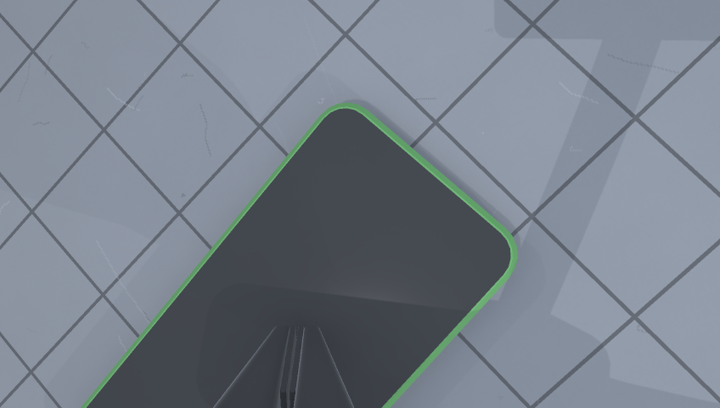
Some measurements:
**Question:** How far into the scene is the phone at pixel (329, 268), counting from the camera?
**Answer:** 6.6 in.

**Question:** depth of the point at (557, 133)
**Answer:** 6.4 in.

**Question:** For my depth test, please say which of the point at (641, 47) and the point at (5, 209) is the farther object.
**Answer:** The point at (5, 209).

**Question:** What's the straight distance from the phone at pixel (329, 268) over to the point at (5, 209)?
**Answer:** 4.8 in.

**Question:** I need to know: is the point at (97, 114) over 10 in from the camera? Write 1 for yes and 0 for no.
**Answer:** 0

